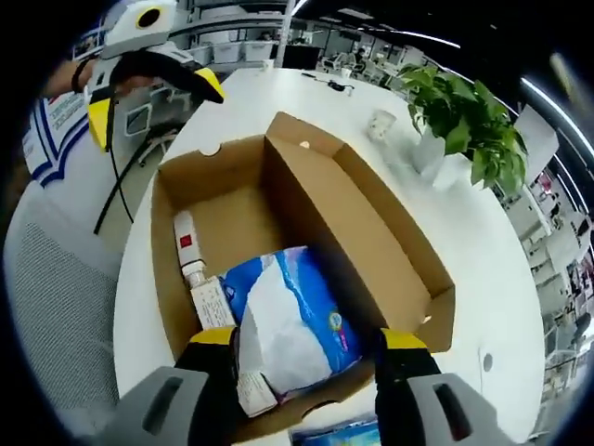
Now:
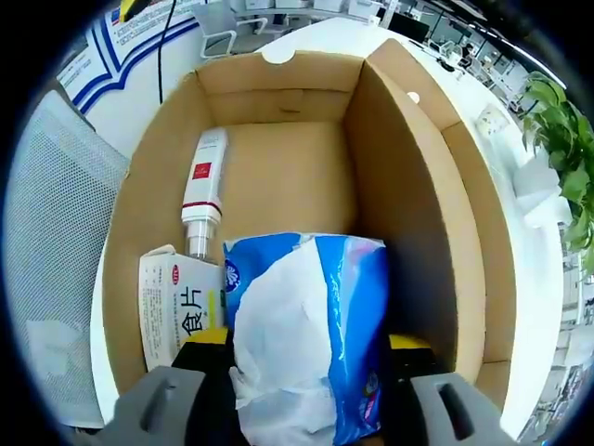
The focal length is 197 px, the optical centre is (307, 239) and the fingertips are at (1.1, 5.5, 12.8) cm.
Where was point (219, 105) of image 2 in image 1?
[178, 195]
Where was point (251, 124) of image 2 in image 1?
[203, 201]
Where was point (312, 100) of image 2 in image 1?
[238, 173]
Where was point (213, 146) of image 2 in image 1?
[186, 223]
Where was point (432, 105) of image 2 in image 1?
[320, 143]
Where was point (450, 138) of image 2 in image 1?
[341, 159]
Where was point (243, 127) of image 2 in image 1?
[198, 205]
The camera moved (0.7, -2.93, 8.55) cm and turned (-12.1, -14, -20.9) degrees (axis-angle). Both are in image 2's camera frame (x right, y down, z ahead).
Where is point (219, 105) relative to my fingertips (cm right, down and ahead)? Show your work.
Match in image 1: (178, 195)
Lens distortion: too large to triangulate
Depth ≈ 14.7 cm
Right of the camera ≈ -8.7 cm
Down from the camera ≈ -13.4 cm
Offset = (right, down, depth) - fingertips = (-8.7, -13.4, 14.7) - (1.1, 5.5, 12.8) = (-9.8, -18.9, 1.9) cm
Between the fingers? no
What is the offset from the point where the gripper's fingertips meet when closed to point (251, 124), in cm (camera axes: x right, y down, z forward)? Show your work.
Match in image 1: (203, 201)
Lens distortion: too large to triangulate
Depth ≈ 17.9 cm
Right of the camera ≈ -6.1 cm
Down from the camera ≈ -12.4 cm
Offset = (right, down, depth) - fingertips = (-6.1, -12.4, 17.9) - (1.1, 5.5, 12.8) = (-7.2, -17.9, 5.1) cm
Between the fingers? no
